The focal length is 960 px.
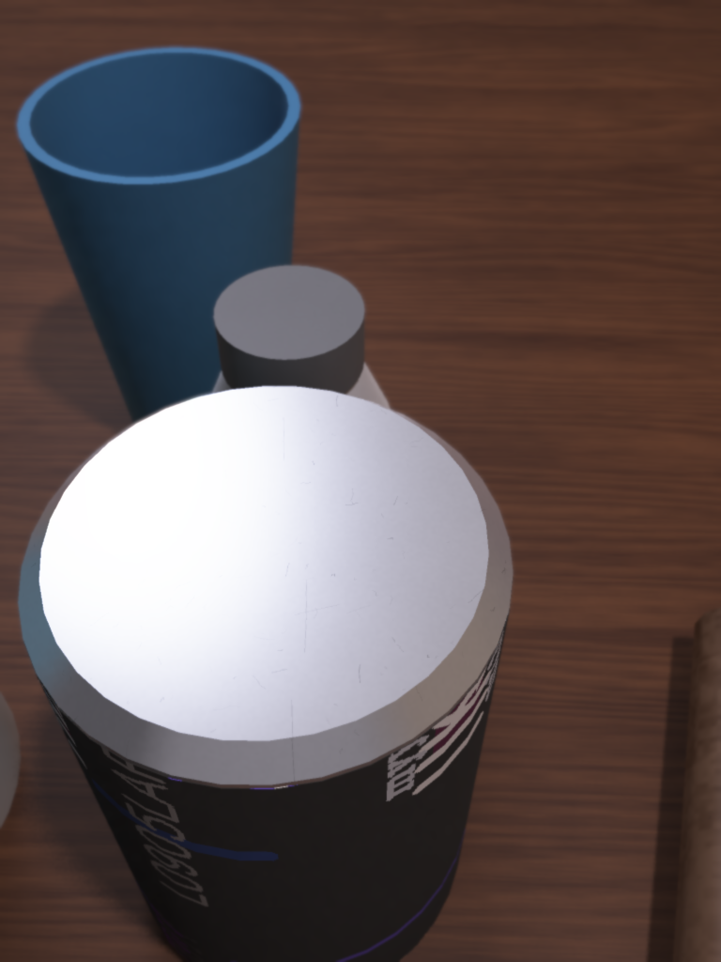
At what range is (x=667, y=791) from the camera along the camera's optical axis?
23.1 cm

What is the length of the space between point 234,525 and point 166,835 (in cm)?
4.6

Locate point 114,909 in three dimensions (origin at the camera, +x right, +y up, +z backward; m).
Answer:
(-0.055, -0.095, -0.213)

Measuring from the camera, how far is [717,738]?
0.216 meters

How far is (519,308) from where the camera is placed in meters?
0.356

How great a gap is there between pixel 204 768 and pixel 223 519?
38 millimetres

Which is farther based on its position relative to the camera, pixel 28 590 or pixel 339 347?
pixel 339 347

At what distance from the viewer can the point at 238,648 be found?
5.12 inches

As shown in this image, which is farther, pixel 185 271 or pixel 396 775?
pixel 185 271

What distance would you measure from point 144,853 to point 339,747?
52 mm

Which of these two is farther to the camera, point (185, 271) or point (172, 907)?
point (185, 271)

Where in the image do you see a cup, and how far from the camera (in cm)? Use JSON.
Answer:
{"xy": [165, 225], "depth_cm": 22.7}

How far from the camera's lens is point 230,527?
0.144m

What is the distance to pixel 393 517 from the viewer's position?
146 millimetres

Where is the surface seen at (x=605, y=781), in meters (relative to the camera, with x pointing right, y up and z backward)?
(0.059, -0.073, -0.233)

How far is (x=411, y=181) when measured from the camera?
1.360 feet

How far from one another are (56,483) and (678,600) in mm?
188

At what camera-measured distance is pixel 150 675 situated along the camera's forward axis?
127mm
